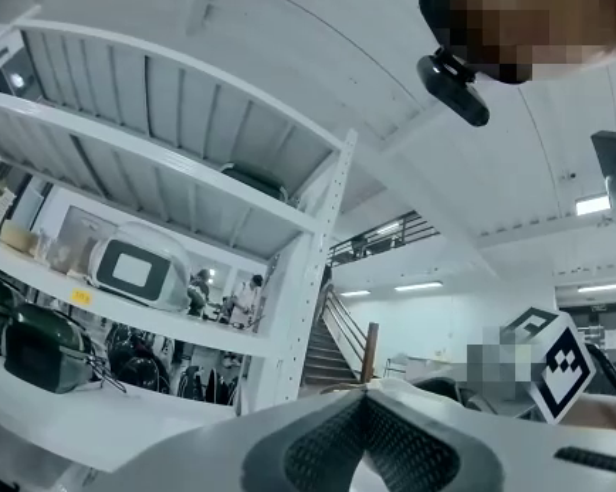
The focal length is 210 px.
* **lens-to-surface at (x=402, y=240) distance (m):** 4.00
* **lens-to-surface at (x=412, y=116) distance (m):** 1.59
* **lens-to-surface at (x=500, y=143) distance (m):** 1.37
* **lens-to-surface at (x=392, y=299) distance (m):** 4.65
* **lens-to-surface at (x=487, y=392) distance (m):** 0.11
